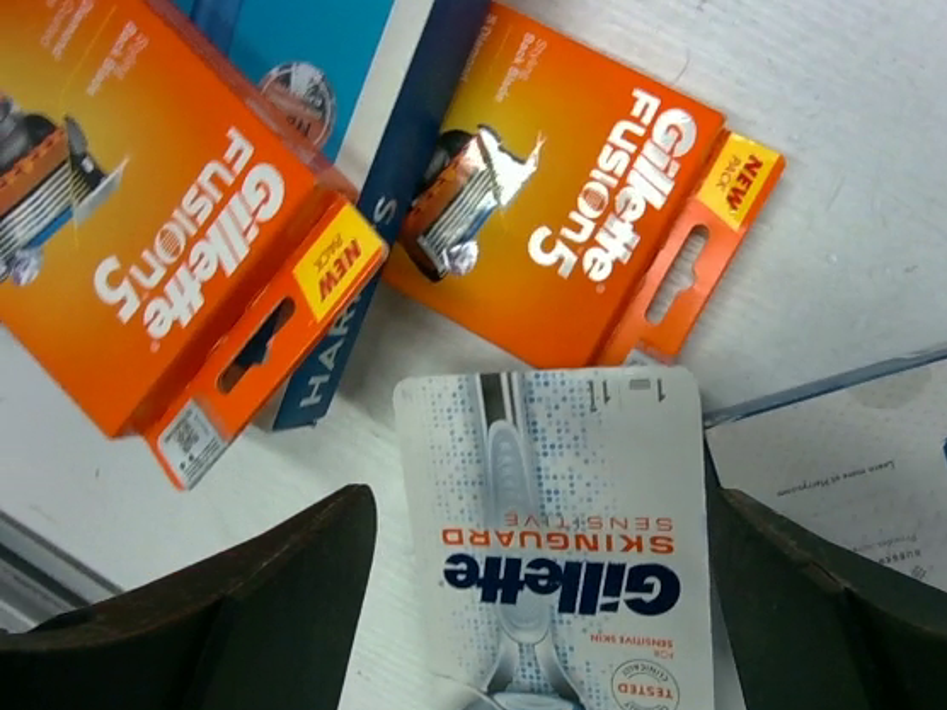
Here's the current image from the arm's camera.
Query: To get the small orange Gillette box located at <183, 251> to the blue box located at <365, 72>, which way does it have to go in the frame: down or up?
Result: Up
Query: Based on the image, should the gripper go left or right to approach the blue box located at <365, 72>?
Result: Left
Query: From the camera's view, is the gripper positioned to the right of the small orange Gillette box located at <183, 251>? True or false?
Result: True
Query: Which horizontal direction does the orange pack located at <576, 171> take toward the small orange Gillette box located at <183, 251> in this image, right or left?
Result: Left
